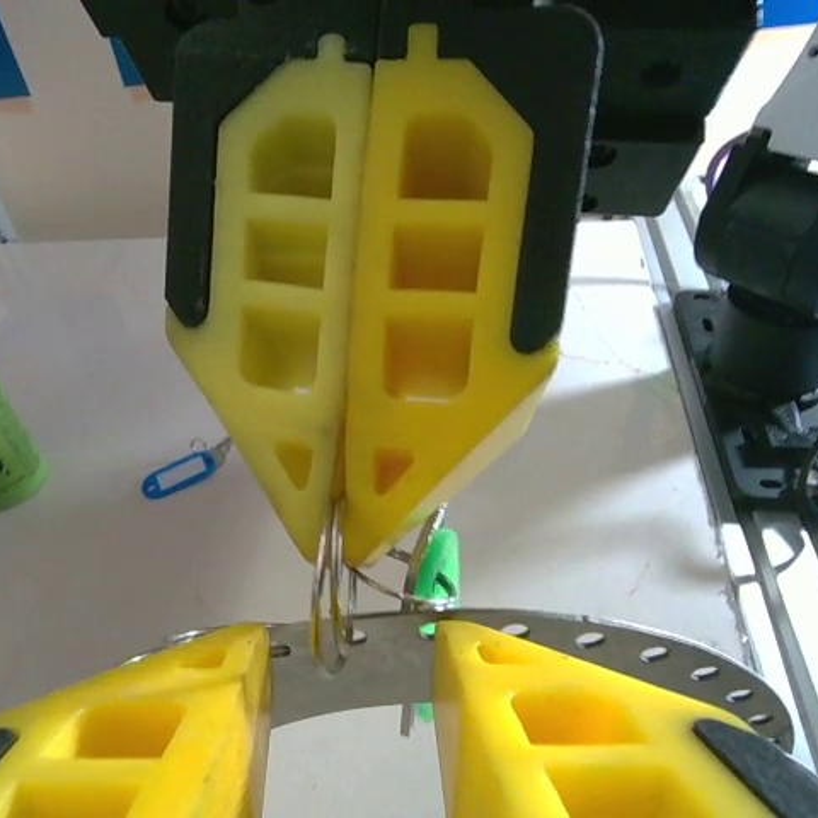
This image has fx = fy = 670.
<question>In image coordinates, is the blue-headed key at (178, 474) located right or left of the green-headed key at (437, 563)?
1. right
2. left</question>
<answer>2. left</answer>
<question>Suppose the green-headed key at (437, 563) doesn't move. Would the blue-headed key at (178, 474) have to travel farther from the camera or closer to the camera to reach it?
1. farther
2. closer</question>
<answer>2. closer</answer>
